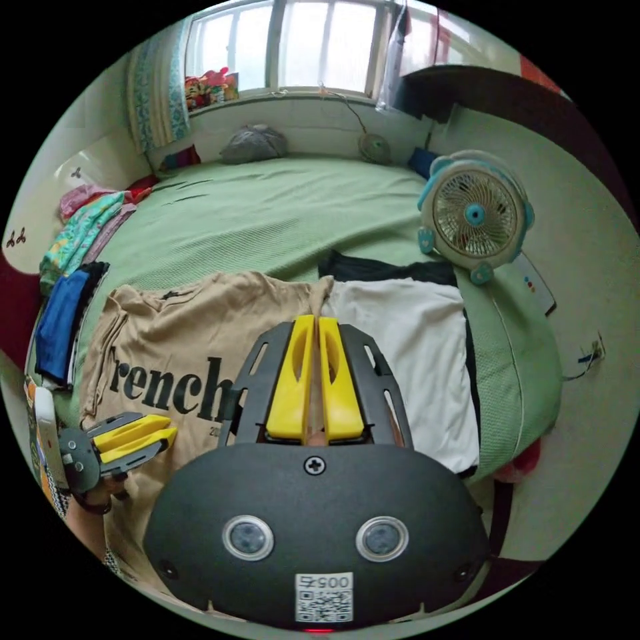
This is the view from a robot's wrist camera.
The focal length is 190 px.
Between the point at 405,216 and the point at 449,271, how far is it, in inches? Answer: ~10.6 inches
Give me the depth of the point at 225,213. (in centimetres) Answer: Depth: 48.9 centimetres.
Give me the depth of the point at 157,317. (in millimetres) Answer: Maybe 279 millimetres.
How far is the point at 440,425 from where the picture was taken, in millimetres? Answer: Depth: 219 millimetres.
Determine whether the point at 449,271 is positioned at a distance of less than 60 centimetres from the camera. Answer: Yep
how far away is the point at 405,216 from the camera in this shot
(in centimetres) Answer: Its depth is about 48.2 centimetres.
